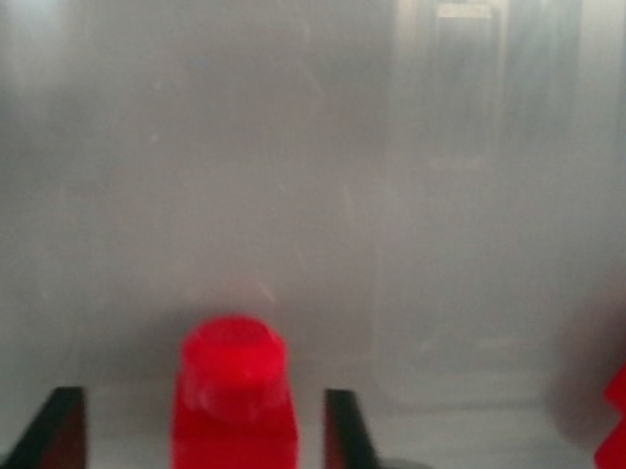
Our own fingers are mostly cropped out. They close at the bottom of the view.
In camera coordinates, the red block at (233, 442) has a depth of 156mm.
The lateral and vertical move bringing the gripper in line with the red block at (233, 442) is 8mm right and 5mm up.
